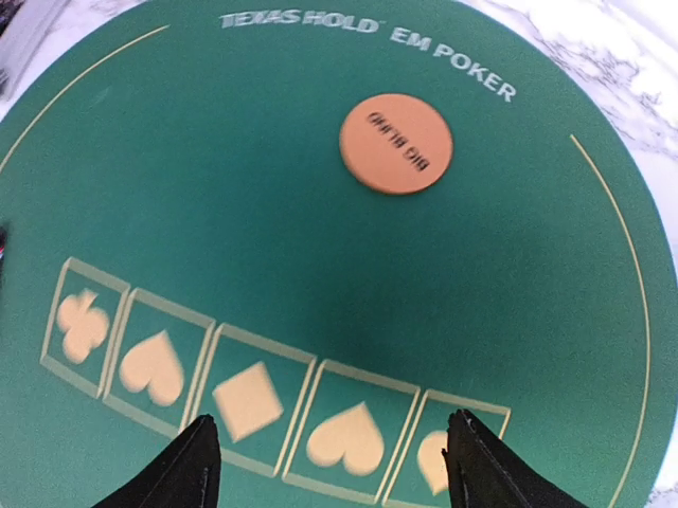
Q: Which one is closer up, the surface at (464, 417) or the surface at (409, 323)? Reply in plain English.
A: Looks like the surface at (464, 417).
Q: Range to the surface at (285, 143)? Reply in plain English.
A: Close to 0.158 metres.
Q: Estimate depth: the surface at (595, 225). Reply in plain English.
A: Its depth is about 0.152 metres.
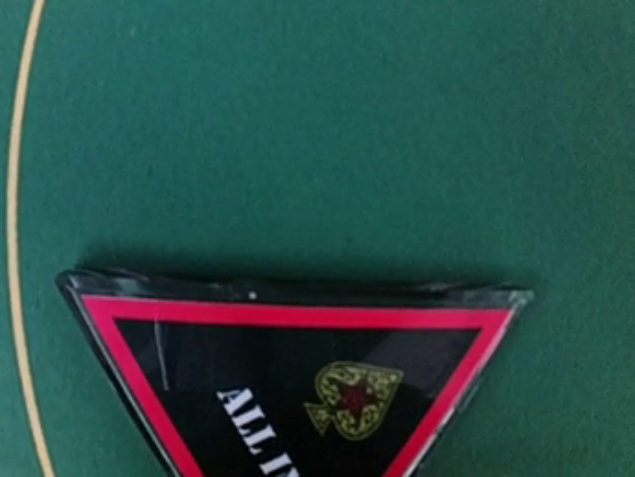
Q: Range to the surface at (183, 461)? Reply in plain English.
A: Close to 0.089 metres.
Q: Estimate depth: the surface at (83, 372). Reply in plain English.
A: Its depth is about 0.094 metres.
